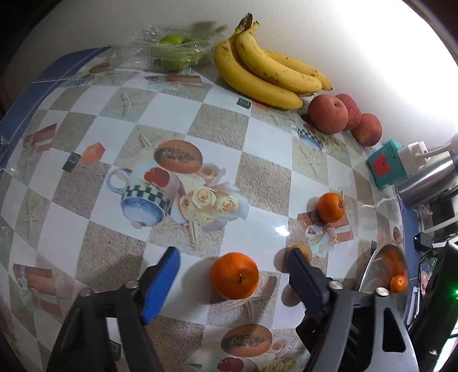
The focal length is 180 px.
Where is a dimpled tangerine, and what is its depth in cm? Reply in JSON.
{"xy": [234, 275], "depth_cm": 11.9}
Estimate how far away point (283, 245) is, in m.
0.172
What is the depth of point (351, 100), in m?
0.251
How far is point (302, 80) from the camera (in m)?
0.204
